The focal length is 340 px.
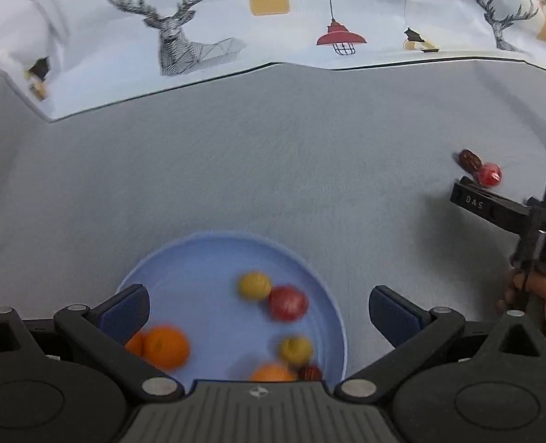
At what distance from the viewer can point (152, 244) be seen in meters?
0.306

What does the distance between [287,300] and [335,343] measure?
0.172 ft

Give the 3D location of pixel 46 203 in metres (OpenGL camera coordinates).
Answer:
(-0.248, 0.017, -0.310)

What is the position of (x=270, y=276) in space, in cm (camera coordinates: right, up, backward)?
(-0.2, -4.7, -28.5)

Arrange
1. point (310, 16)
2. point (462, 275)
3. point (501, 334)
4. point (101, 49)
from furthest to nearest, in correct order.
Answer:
point (310, 16), point (101, 49), point (462, 275), point (501, 334)

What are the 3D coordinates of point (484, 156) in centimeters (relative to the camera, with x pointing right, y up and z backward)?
(27.3, 8.0, -36.8)

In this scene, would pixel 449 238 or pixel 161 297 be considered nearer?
pixel 161 297

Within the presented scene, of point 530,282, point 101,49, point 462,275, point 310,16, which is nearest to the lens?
point 530,282

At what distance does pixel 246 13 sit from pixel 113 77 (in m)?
0.218

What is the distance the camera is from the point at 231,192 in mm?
336

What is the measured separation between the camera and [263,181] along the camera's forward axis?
0.343m

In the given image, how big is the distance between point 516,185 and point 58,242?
1.759 ft

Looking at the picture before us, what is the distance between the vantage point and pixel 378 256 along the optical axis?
309 mm

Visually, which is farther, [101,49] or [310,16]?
[310,16]

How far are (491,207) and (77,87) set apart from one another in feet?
1.743

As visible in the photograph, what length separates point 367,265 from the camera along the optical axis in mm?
305

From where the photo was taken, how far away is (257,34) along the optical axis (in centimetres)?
44.1

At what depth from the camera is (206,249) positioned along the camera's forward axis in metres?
0.288

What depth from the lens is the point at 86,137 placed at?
363 mm

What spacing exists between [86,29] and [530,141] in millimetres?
673

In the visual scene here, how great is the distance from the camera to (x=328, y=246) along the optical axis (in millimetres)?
313

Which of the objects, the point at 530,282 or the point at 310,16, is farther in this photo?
the point at 310,16

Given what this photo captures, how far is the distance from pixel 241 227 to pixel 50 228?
0.202 m
